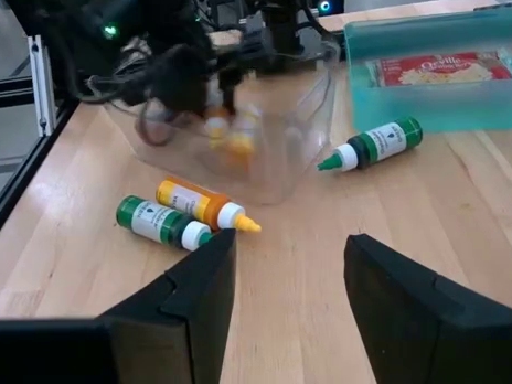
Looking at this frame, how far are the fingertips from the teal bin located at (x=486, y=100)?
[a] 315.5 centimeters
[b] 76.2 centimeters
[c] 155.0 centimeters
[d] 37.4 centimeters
[d] 37.4 centimeters
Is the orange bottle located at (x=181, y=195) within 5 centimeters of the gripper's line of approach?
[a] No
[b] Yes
[a] No
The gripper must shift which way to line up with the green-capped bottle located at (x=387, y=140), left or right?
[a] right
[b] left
[a] right
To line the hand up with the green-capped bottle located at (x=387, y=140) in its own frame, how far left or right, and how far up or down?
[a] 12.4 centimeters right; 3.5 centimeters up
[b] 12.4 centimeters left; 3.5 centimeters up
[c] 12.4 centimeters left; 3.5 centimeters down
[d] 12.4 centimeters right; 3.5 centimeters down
[d] 12.4 centimeters right; 3.5 centimeters down
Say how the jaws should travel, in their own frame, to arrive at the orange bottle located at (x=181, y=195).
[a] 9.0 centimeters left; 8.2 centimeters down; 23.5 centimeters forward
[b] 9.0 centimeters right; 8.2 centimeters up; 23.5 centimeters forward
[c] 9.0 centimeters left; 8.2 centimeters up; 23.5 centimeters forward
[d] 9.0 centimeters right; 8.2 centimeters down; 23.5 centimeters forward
[a] 9.0 centimeters left; 8.2 centimeters down; 23.5 centimeters forward
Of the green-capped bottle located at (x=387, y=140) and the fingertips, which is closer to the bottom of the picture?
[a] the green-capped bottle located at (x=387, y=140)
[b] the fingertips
[b] the fingertips
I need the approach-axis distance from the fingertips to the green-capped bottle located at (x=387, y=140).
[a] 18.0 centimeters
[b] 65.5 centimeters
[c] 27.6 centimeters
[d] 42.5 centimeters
[c] 27.6 centimeters
